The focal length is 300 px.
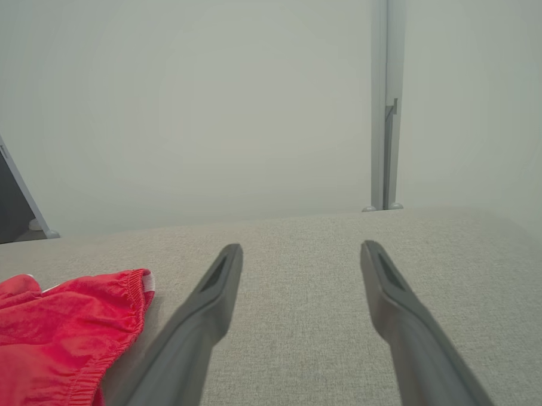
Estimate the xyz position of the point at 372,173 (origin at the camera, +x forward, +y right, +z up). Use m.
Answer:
(0.754, 0.263, 0.077)

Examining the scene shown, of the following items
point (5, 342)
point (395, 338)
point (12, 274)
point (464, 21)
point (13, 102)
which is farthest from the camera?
point (13, 102)

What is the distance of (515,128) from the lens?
0.662 meters

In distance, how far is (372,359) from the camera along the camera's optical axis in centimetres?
22.4

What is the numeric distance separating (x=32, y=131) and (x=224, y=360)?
88.6 cm

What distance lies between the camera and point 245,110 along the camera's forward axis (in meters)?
0.732

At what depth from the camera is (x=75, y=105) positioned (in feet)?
2.568

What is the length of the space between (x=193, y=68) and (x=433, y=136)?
587 mm

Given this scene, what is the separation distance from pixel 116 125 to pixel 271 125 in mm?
391

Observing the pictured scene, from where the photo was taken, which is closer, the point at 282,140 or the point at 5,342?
the point at 5,342

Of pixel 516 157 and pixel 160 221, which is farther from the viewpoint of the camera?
pixel 160 221

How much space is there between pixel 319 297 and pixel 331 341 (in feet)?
0.181

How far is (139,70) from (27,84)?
0.297 meters

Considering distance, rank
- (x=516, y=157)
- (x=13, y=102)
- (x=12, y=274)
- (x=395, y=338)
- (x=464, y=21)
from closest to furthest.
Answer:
(x=395, y=338), (x=12, y=274), (x=464, y=21), (x=516, y=157), (x=13, y=102)

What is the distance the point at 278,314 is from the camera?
282 millimetres

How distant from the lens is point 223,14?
2.167 ft

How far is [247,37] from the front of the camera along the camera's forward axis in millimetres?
671

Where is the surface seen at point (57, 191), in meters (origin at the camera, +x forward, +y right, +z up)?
(0.896, -0.611, 0.032)

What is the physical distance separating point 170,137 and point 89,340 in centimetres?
61.8

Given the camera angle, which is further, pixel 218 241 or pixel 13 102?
pixel 13 102

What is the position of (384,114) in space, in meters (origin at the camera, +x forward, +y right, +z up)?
(0.696, 0.270, 0.209)

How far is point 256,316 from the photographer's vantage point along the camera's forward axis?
0.929 feet

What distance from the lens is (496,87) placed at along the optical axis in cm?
63.6
